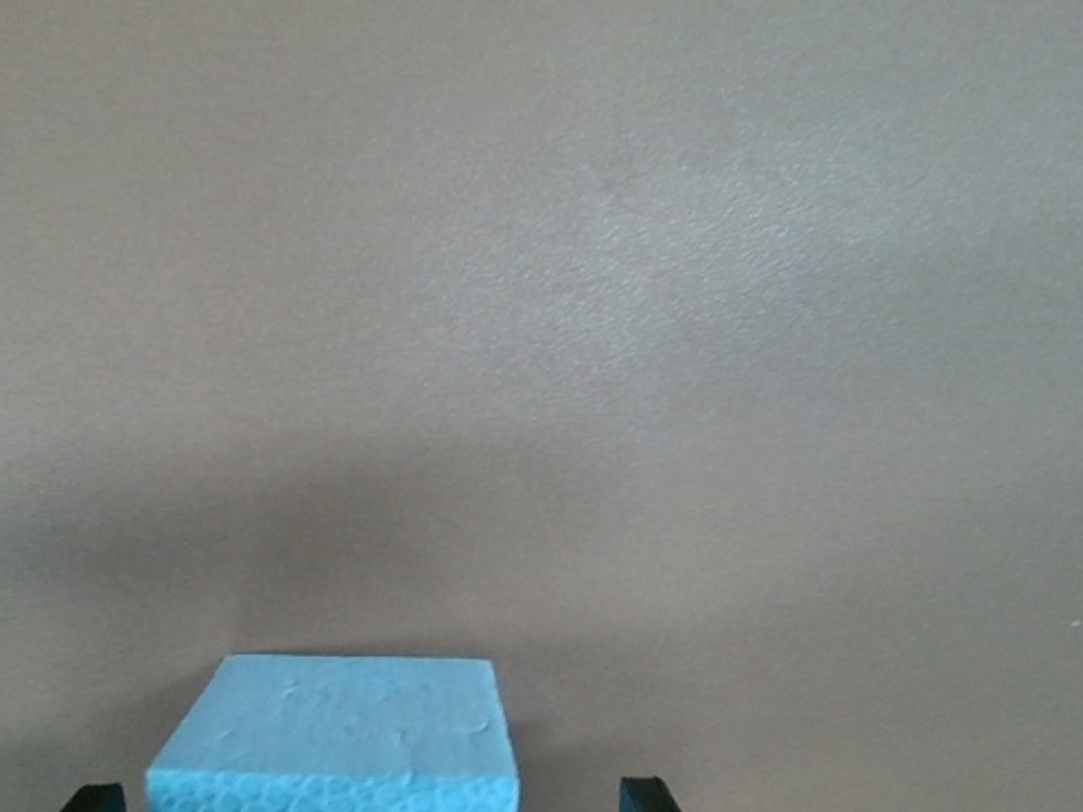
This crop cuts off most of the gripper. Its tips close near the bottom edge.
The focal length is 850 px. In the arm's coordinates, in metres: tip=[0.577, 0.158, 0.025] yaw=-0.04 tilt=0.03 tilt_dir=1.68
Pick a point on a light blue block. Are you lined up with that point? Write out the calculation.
Light blue block: at (333, 793)
Spot straight below the gripper: (373, 797)
Gap right in the picture ≈ -0.004 m
Gap up in the picture ≈ 0.016 m
Picture right, in the arm's axes = (cos(yaw), sin(yaw)) = (cos(-0.04), sin(-0.04)) = (0.999, -0.040)
Picture up, in the arm's axes = (-sin(yaw), cos(yaw)) = (0.040, 0.999)
Move = gap right × picture right + gap up × picture up = -0.004 × (0.999, -0.040) + 0.016 × (0.040, 0.999) = (-0.003, 0.016) m
New position = tip + move = (0.577, 0.158) + (-0.003, 0.016) = (0.574, 0.174) m
Length of the move = √((-0.003)² + 0.016²) = 0.016 m
Lined up (within 0.02 m)? 0.016 < 0.02, so yes
